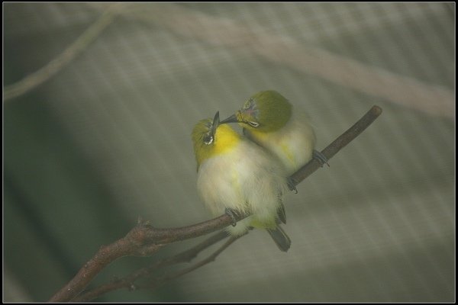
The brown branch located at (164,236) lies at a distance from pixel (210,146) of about 6.3 cm.
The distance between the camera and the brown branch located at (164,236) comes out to 40.9 cm.
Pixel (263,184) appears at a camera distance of 45.1 cm.
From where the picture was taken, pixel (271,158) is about 45.1 cm away.
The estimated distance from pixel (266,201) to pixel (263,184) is 1.1 cm.
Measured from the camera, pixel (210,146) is 45.0 cm away.
